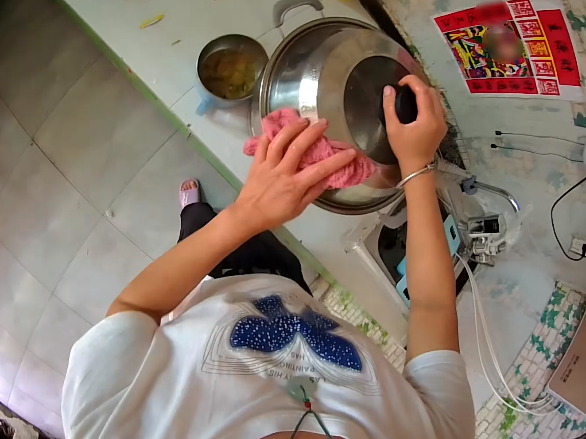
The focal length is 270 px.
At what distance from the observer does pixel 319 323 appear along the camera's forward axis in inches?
12.25

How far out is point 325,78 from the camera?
0.30 meters

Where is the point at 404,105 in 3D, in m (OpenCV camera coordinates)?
(0.136, -0.139, 0.293)

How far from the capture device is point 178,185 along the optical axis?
3.926ft

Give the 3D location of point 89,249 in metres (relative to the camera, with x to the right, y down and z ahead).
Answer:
(-1.051, 0.148, 1.119)

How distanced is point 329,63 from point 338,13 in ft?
1.42

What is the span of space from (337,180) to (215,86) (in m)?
0.32

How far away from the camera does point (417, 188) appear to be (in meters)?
0.34

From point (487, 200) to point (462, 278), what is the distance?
21.30 inches

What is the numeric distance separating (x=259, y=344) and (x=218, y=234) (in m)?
0.14

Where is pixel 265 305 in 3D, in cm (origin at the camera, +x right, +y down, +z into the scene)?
(-3.2, 10.2, 31.2)

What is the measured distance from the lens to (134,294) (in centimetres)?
29.5

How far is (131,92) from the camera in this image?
1.00m

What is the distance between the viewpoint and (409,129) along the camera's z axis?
306mm

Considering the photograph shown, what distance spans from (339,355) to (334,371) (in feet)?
0.07

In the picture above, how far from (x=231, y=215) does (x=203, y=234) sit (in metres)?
0.04

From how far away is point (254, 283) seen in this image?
41.7 cm

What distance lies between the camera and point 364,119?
20.53 inches
